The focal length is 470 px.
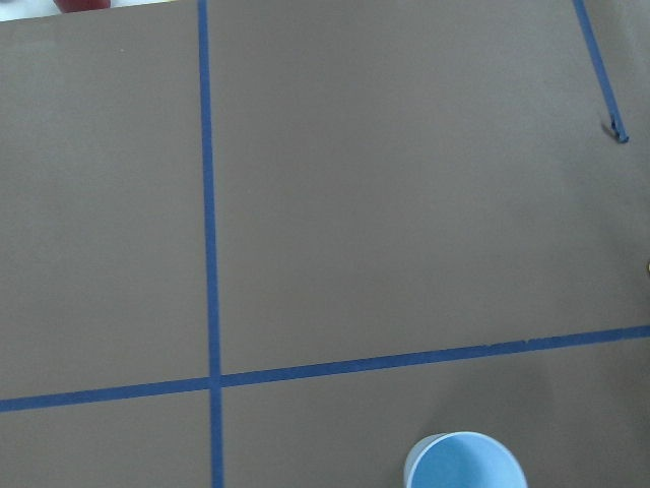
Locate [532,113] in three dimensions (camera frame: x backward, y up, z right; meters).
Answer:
(-0.470, 0.132, 0.207)

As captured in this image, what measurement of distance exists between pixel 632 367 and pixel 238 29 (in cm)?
49.6

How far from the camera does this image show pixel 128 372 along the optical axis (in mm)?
399

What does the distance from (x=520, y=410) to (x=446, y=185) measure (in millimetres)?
207

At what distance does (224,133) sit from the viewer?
0.465 metres

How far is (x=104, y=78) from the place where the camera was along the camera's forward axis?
0.484 metres

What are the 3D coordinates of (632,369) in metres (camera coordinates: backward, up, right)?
(-0.399, -0.105, 0.261)

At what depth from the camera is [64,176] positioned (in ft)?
1.487

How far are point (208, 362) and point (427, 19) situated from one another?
41.1cm

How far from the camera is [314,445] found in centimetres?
38.3

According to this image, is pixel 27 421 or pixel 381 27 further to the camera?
pixel 381 27

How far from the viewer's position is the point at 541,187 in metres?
0.446

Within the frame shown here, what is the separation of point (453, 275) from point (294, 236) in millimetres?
149

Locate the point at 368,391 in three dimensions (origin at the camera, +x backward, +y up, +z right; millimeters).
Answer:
(-395, -122, 36)

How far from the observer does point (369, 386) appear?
15.59 inches

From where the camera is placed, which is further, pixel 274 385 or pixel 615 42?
pixel 615 42

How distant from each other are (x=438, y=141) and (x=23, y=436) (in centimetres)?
44.8

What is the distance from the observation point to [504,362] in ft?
1.315

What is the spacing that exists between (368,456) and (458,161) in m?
0.279

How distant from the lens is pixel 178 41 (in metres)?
0.497

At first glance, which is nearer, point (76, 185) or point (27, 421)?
point (27, 421)
